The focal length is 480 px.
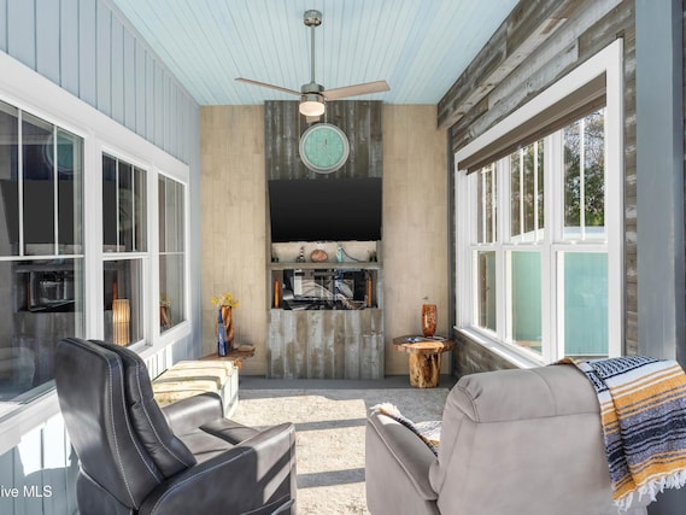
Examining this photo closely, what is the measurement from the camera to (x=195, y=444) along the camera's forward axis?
7.69 ft

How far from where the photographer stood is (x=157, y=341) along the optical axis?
3.92m

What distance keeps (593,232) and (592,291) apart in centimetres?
34

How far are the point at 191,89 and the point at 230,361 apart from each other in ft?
9.04

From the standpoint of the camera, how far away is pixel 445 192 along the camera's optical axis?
5.53m

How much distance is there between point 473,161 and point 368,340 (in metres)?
2.20

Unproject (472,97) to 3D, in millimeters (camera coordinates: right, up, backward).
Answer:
(1139, 1419, -4300)

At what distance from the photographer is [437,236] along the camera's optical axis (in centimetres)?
555

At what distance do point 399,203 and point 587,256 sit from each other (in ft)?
9.29

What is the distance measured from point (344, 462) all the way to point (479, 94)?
10.5 ft

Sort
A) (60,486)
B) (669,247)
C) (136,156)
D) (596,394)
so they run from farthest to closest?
1. (136,156)
2. (60,486)
3. (669,247)
4. (596,394)

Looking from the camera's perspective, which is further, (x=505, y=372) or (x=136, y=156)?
(x=136, y=156)

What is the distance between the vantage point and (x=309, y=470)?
3.03m

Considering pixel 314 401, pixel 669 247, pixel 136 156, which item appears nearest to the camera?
pixel 669 247

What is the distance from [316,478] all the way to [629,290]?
79.8 inches

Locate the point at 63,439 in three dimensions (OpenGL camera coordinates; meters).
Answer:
(-1.45, -0.94, -2.45)

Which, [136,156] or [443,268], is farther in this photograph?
[443,268]

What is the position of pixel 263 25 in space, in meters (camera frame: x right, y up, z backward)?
(-0.59, 1.71, -3.54)

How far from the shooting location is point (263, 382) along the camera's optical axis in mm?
5167

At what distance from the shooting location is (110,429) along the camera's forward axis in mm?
1678

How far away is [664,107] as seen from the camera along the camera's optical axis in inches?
77.3

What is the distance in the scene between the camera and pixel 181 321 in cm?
481

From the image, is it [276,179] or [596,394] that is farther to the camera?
[276,179]
